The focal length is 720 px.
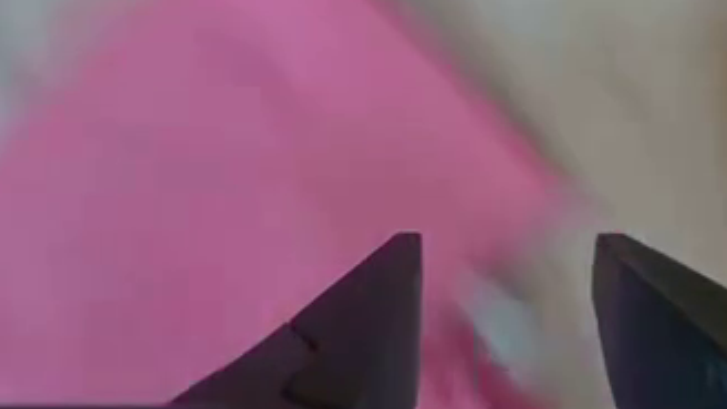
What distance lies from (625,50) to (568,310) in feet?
0.214

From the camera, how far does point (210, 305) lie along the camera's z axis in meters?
0.209

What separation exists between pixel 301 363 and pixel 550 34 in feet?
0.399

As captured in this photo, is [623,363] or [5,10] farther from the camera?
[5,10]

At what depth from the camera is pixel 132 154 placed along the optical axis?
0.206 m

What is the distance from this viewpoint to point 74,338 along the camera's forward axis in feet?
0.740

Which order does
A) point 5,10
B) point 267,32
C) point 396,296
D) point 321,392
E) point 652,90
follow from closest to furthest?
point 321,392 < point 396,296 < point 652,90 < point 267,32 < point 5,10

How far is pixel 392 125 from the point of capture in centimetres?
18.1

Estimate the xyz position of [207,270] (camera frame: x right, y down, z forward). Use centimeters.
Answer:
(-4.2, 1.7, 20.7)

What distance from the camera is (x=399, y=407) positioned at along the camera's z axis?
0.084 metres

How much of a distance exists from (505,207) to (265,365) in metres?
0.119

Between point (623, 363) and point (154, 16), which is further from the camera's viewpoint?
point (154, 16)

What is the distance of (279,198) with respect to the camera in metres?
0.195

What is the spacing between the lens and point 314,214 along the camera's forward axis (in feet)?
0.634

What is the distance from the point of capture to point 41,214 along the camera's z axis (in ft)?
0.721

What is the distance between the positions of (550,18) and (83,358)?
16.5 cm

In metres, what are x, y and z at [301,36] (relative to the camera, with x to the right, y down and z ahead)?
(-0.015, -0.043, 0.184)

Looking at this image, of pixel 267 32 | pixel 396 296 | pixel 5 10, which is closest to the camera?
pixel 396 296

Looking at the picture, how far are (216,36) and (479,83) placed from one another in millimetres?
70

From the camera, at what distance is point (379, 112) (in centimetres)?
18.2

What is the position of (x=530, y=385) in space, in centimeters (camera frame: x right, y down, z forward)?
(4.3, 4.6, 18.5)

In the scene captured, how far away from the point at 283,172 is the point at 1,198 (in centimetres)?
9.0
